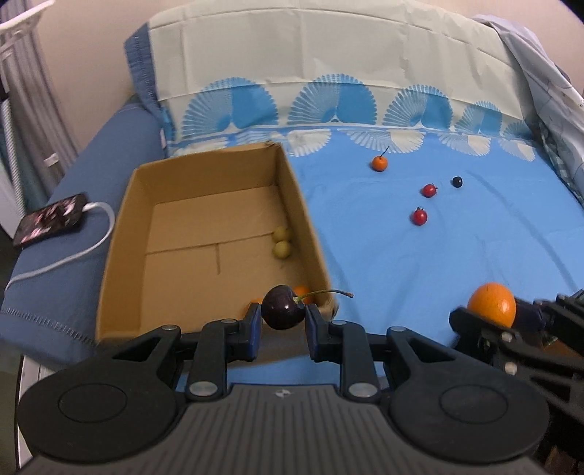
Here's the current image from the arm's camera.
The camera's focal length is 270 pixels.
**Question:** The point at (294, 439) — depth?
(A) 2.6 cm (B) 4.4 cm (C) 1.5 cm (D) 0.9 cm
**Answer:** (B) 4.4 cm

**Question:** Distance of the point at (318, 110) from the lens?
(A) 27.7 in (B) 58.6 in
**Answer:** (A) 27.7 in

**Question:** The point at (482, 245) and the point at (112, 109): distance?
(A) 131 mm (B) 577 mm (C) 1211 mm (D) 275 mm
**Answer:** (C) 1211 mm

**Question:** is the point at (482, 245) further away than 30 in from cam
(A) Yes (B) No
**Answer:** (B) No

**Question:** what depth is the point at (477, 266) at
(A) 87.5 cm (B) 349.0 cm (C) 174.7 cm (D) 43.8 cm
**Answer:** (D) 43.8 cm

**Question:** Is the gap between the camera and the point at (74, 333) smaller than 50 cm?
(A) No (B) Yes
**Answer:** (B) Yes

